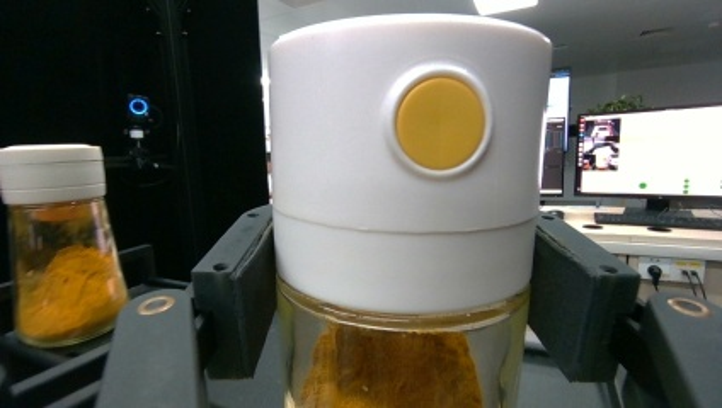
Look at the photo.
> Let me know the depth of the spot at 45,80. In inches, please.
Approximately 39.4 in.
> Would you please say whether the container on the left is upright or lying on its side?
Standing upright
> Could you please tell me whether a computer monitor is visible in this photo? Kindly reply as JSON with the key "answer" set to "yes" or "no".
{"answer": "yes"}
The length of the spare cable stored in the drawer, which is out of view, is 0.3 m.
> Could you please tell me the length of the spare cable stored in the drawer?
The spare cable is 0.3 m long.
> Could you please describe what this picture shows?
A gripper holds a white-topped glass jar of orange-yellow powder, with a similar jar to the left and an office area with a lit screen in the background.
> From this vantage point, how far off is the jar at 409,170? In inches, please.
That's 2.5 in.
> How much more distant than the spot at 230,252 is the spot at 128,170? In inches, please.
Around 45.0 in deeper.
